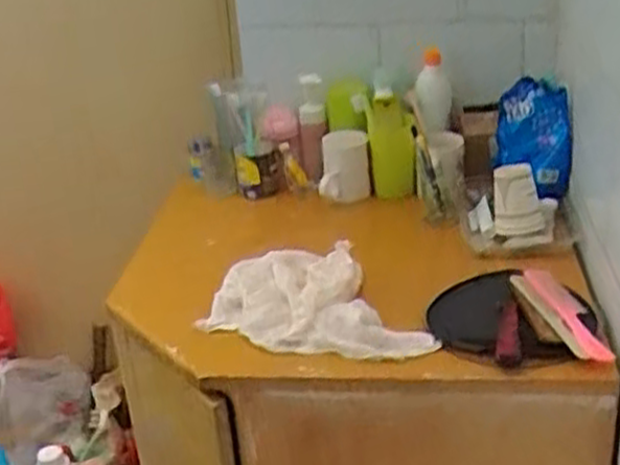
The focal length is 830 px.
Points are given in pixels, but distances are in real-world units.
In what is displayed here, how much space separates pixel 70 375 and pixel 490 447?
1.077m

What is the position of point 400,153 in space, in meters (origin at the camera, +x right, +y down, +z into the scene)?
(0.151, -0.132, 1.378)

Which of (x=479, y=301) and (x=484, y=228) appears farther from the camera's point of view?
(x=484, y=228)

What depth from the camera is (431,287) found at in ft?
4.086

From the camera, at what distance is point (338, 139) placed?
136.7cm

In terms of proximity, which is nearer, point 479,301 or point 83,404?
point 479,301

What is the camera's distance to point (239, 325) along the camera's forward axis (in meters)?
1.088

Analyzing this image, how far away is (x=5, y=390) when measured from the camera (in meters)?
1.744

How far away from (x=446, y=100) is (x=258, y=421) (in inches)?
26.91

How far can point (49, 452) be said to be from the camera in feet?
5.202

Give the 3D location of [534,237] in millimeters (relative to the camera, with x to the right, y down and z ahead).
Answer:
(325, 8, 1191)

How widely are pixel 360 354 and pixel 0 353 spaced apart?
1038 mm

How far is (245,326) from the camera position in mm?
1099

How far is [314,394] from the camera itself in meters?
0.954

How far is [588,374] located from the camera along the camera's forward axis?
0.905 metres

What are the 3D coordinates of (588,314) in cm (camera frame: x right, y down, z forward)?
(34.4, 10.1, 101.7)

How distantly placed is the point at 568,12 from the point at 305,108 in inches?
17.92

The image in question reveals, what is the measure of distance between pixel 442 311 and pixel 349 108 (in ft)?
1.335

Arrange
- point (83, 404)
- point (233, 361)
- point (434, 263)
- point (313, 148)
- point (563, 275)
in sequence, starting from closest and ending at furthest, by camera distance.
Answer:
point (233, 361)
point (563, 275)
point (434, 263)
point (313, 148)
point (83, 404)

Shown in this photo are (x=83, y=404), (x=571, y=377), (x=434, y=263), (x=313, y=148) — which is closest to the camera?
(x=571, y=377)

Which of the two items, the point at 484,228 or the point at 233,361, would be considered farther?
the point at 484,228

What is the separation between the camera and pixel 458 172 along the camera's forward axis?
1.339m

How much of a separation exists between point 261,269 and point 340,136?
34.6 cm
